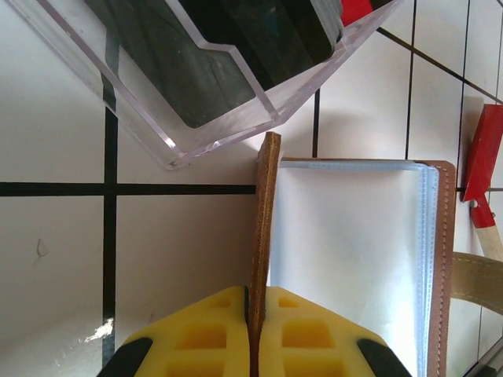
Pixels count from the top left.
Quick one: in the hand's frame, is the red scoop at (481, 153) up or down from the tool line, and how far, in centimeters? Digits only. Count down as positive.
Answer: 2.4
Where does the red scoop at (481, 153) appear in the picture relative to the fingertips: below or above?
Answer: above
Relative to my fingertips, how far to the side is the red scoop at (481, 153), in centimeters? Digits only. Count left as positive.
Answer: -21.3
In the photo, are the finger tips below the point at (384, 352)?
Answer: no
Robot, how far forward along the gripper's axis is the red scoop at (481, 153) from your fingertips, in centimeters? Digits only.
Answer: 20.4
